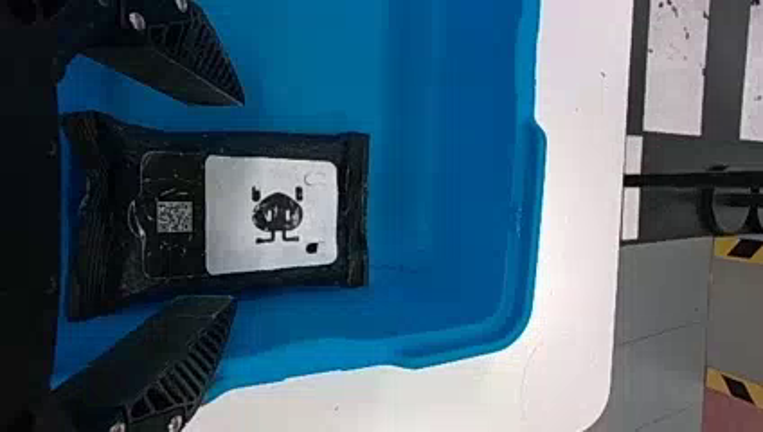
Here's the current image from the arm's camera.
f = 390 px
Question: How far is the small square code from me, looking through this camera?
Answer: 172 mm.

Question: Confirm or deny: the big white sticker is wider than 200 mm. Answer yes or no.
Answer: No.

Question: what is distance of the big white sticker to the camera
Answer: 184 mm.

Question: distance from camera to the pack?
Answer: 167 mm.

